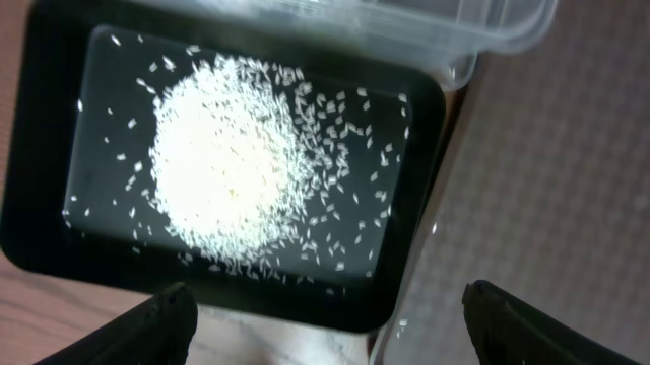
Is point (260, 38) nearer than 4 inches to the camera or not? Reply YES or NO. NO
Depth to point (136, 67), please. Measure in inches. 9.7 inches
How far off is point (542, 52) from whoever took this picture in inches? 10.1 inches
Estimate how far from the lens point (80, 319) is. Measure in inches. 10.5 inches
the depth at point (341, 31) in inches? 8.6 inches
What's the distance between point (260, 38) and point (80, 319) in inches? 10.5 inches
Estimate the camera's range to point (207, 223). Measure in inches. 10.2 inches
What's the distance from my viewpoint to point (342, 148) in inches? 10.2 inches
